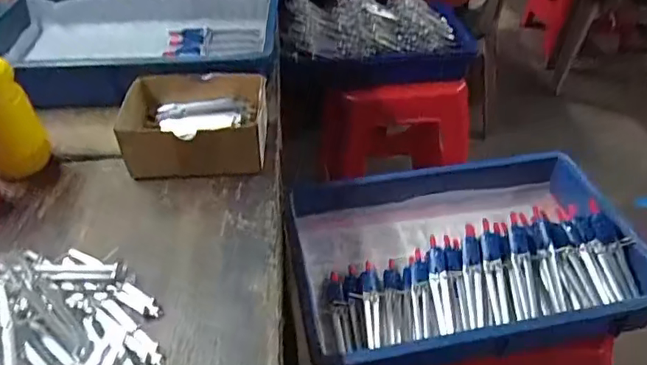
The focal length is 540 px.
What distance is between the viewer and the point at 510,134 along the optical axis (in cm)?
166.0

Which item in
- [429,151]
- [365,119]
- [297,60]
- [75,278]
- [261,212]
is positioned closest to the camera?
[75,278]

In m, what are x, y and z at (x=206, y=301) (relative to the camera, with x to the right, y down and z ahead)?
(-0.109, 0.111, 0.514)

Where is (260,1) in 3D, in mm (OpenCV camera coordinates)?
(-100, -289, 870)

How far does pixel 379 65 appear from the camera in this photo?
1.060 meters

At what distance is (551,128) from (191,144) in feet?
5.006

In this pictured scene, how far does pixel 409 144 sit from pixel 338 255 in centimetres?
67.7

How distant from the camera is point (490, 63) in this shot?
1.570m

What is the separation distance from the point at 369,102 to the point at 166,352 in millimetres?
753

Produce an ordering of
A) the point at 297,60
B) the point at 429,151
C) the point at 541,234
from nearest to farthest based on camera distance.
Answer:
1. the point at 541,234
2. the point at 297,60
3. the point at 429,151

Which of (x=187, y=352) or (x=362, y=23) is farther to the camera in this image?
(x=362, y=23)

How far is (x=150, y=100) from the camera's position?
679 millimetres

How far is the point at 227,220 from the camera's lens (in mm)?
586

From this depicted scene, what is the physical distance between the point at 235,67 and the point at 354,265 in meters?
0.308

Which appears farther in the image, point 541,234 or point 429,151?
point 429,151

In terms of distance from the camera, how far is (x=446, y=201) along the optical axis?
792 millimetres

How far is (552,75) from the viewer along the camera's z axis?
6.249 ft

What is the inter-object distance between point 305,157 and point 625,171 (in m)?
1.266

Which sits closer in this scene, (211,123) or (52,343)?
(52,343)

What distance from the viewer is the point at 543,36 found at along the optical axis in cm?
202.9

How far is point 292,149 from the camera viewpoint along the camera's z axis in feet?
4.413

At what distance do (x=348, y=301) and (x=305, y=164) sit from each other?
748 mm

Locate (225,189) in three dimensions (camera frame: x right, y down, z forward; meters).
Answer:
(-0.111, 0.007, 0.619)
